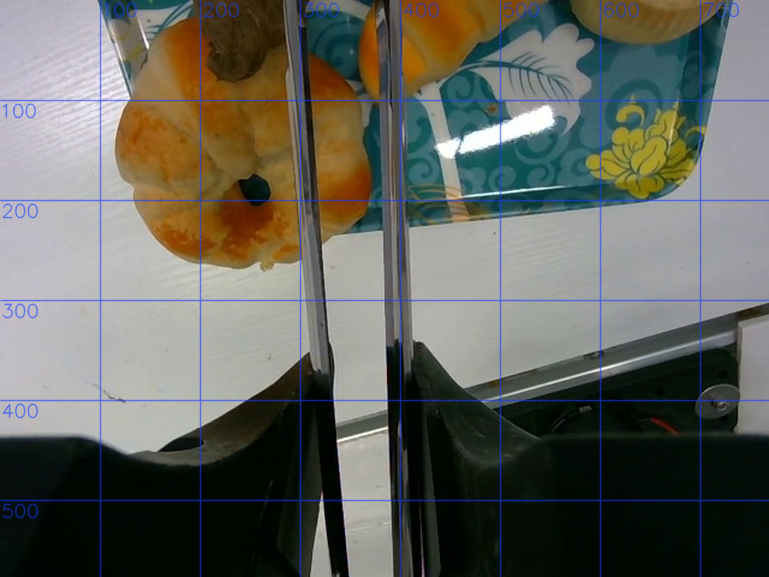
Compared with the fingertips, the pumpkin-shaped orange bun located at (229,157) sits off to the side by 5.7 centimeters left.
